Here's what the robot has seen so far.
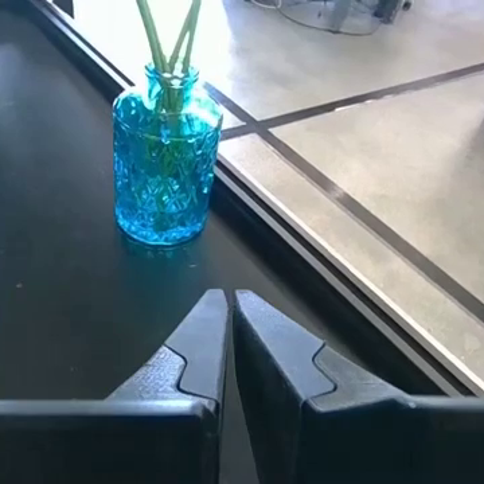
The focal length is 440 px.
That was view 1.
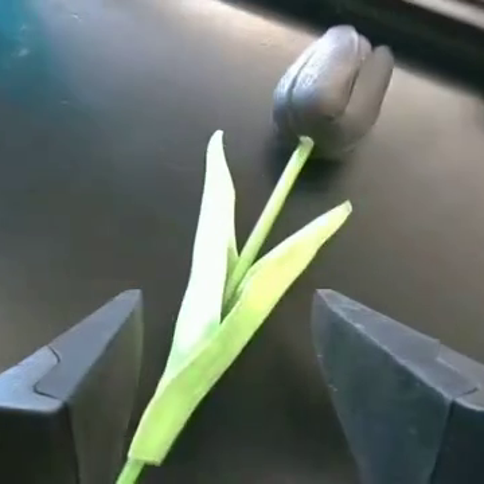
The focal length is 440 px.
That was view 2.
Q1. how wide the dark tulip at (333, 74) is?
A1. 3.4 centimetres.

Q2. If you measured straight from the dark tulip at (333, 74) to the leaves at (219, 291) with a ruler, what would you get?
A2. 7.7 centimetres.

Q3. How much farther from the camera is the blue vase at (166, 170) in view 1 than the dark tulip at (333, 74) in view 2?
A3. 11.1 centimetres.

